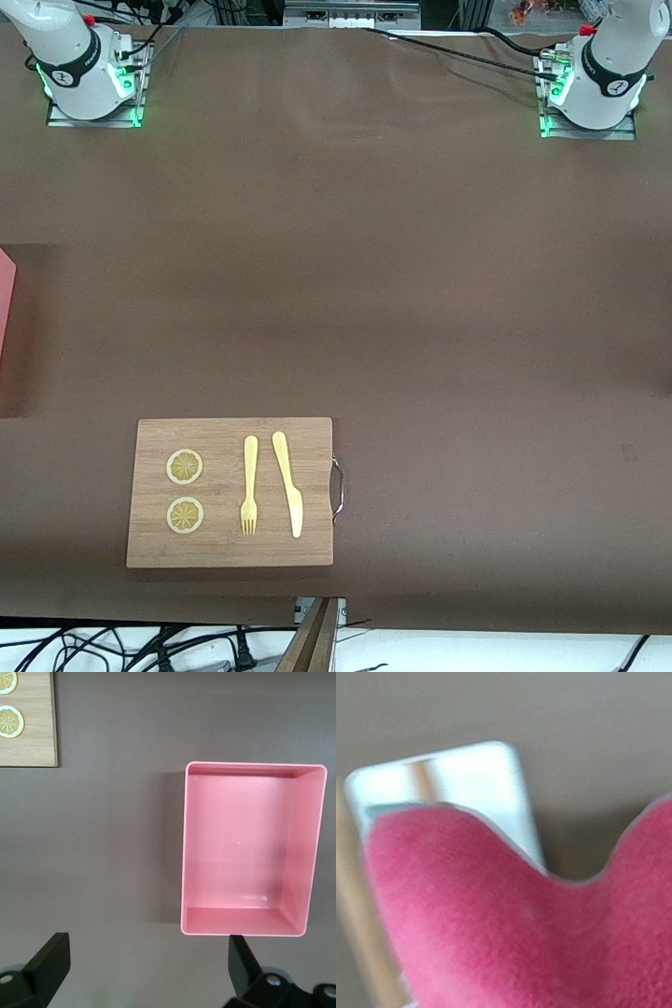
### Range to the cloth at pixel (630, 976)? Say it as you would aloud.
sixteen centimetres

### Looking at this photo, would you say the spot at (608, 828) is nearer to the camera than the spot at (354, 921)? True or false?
false

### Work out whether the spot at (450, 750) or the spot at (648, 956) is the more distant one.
the spot at (450, 750)

